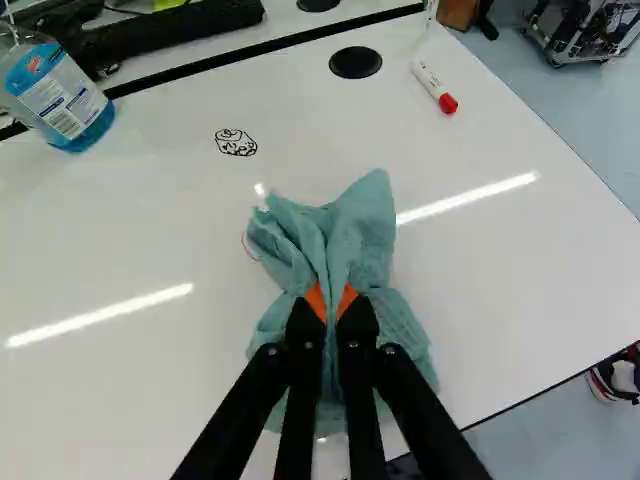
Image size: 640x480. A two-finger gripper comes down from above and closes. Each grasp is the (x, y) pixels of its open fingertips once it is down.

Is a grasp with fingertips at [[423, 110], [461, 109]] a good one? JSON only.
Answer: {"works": false, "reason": "off_balance"}

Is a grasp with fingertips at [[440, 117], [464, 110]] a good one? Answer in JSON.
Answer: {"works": false, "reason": "slips"}

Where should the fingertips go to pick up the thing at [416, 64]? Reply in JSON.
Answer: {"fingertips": [[403, 79], [457, 94]]}

